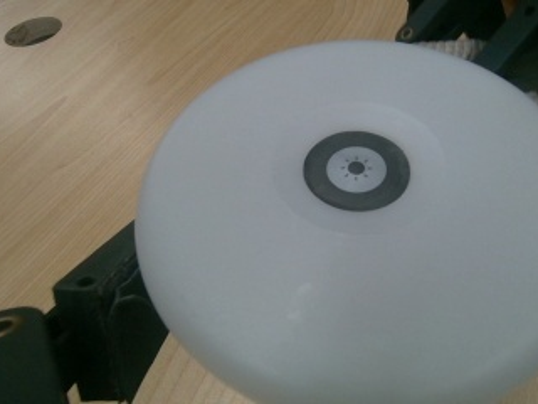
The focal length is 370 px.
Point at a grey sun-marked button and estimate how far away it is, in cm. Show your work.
Location: (355, 164)
Endpoints: (327, 170), (385, 170)
Apparent size = 385 - 327 = 58 px
Actual size: about 1.1 cm
Distance = focal length * actual size / apparent size = 370 * 1.1 / 58 = 7.0 cm
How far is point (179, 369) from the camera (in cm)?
16.2
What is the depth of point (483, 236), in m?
0.060
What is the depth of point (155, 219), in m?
0.064
